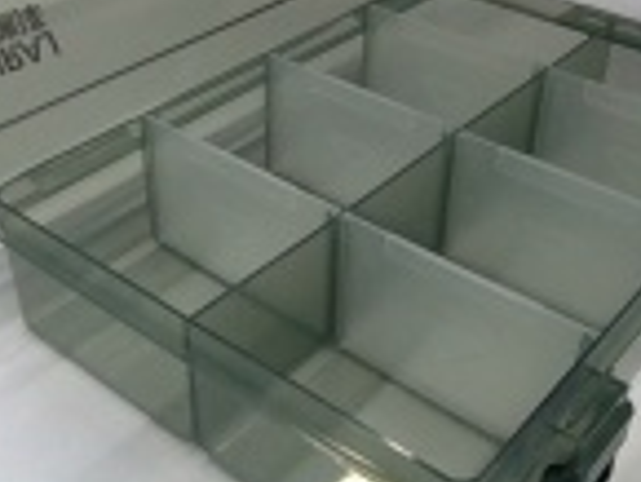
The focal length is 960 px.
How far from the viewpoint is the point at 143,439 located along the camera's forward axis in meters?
0.214

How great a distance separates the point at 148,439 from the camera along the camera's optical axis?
0.701 feet

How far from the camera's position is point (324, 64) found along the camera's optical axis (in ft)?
0.983

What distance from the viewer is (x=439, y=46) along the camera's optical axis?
0.293 meters

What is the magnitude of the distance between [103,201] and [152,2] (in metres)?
0.061

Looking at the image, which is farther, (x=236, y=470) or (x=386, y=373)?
(x=386, y=373)

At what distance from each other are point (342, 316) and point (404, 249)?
3.2 centimetres

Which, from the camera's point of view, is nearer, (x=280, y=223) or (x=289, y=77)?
(x=280, y=223)

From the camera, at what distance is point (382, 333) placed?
0.224 metres

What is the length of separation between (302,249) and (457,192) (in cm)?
6.3

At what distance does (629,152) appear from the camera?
0.271 meters

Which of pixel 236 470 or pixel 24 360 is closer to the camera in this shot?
pixel 236 470

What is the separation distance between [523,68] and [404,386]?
10.6 centimetres

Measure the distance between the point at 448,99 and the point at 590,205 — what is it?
83 mm

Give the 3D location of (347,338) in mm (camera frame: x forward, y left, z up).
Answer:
(233, -6, -23)

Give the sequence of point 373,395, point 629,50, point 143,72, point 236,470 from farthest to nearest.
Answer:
point 629,50 → point 143,72 → point 373,395 → point 236,470

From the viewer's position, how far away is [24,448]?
210mm

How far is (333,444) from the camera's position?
0.551 feet

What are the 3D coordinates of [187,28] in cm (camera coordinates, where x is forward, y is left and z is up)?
(27.0, 3.8, 6.0)

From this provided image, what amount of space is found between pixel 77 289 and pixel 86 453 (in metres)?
0.037

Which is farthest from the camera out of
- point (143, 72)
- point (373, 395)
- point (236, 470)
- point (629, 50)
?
point (629, 50)

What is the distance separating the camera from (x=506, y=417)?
0.210 meters

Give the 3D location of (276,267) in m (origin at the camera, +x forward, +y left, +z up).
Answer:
(0.201, 0.009, -0.005)
